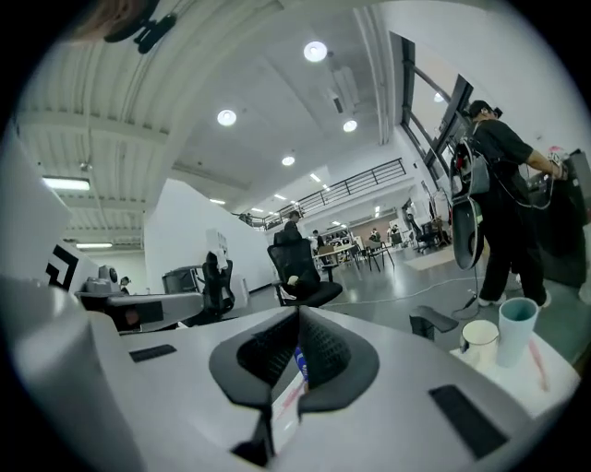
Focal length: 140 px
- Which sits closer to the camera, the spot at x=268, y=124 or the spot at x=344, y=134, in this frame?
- The spot at x=268, y=124.
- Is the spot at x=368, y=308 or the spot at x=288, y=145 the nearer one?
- The spot at x=368, y=308.
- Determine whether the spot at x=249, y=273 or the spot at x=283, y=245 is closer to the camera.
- The spot at x=283, y=245.
